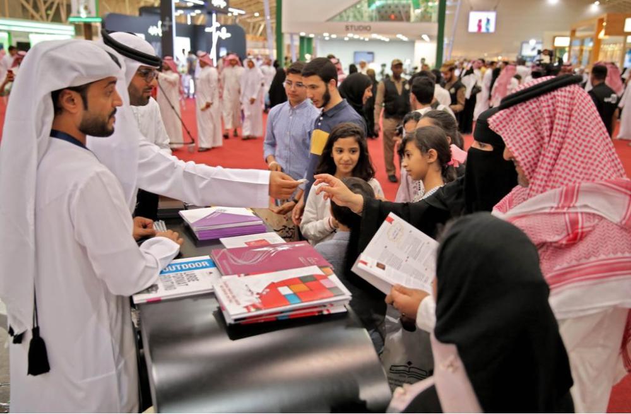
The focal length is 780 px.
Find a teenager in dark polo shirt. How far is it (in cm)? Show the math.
Position in the image: (327, 119)
Opposite edges: (299, 224), (330, 62)
Apparent size = √((330 - 299)² + (224 - 62)²) = 165 px
True size ≈ 75.9 cm
Depth = focal length × true size / apparent size = 780 × 75.9 / 165 = 358.8 cm
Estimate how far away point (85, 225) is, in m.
1.963
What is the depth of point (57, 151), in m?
2.034
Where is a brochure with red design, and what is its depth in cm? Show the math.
Position in the image: (279, 293)
Opposite edges: (217, 298), (346, 288)
Apparent size = √((346 - 217)² + (298 - 288)²) = 129 px
True size ≈ 32.2 cm
Depth = focal length × true size / apparent size = 780 × 32.2 / 129 = 194.7 cm
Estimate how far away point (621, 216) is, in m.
1.898
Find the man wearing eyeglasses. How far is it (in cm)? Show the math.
Position in the image: (167, 167)
Opposite edges: (103, 38), (265, 207)
Apparent size = √((265 - 103)² + (207 - 38)²) = 234 px
True size ≈ 78.6 cm
Depth = focal length × true size / apparent size = 780 × 78.6 / 234 = 262.0 cm
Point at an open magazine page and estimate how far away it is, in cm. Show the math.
Position in the image: (398, 257)
Opposite edges: (357, 260), (435, 254)
Apparent size = √((435 - 357)² + (260 - 254)²) = 78 px
True size ≈ 21.7 cm
Depth = focal length × true size / apparent size = 780 × 21.7 / 78 = 217.0 cm
